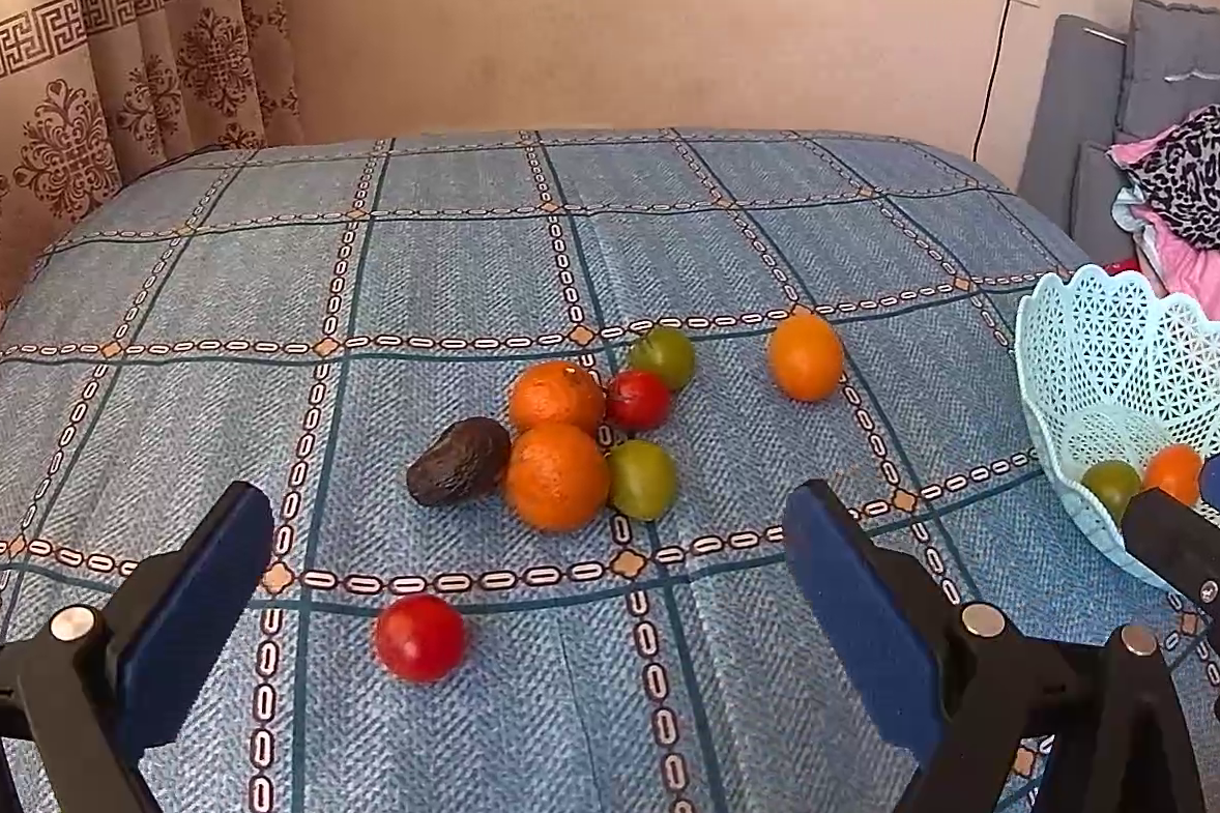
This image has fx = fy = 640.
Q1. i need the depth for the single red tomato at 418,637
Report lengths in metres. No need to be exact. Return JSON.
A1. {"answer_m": 0.17}

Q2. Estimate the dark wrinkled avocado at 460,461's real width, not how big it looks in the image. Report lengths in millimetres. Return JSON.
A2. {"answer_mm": 26}

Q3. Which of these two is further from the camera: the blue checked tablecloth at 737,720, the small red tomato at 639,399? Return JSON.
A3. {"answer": "small red tomato"}

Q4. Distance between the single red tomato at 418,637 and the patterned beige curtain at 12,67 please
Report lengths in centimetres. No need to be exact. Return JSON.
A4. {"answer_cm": 55}

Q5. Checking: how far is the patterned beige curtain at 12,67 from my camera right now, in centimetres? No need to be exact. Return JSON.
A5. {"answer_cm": 39}

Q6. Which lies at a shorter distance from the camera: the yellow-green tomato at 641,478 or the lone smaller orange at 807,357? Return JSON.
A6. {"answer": "yellow-green tomato"}

